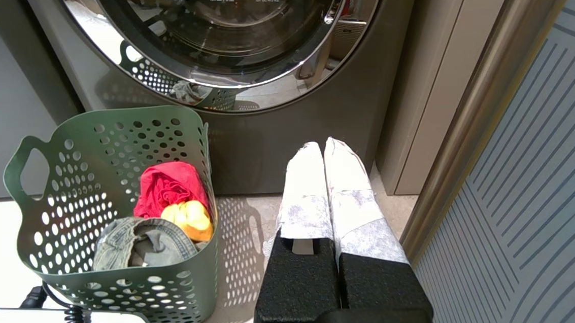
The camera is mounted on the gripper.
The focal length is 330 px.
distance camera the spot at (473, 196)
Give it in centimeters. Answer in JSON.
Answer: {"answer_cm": 36.4}
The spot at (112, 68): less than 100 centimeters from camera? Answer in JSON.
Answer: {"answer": true}
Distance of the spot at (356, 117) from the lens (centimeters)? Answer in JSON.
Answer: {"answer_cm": 71.9}
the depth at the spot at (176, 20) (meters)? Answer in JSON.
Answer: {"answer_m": 0.556}
